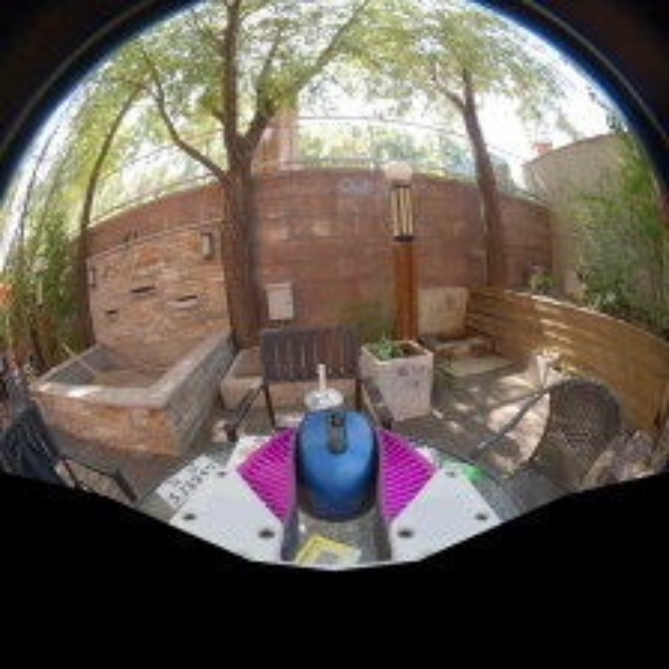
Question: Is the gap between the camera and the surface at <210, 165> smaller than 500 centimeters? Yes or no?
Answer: yes

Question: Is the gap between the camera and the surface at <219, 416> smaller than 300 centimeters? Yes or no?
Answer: yes

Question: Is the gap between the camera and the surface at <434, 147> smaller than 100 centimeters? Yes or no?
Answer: no

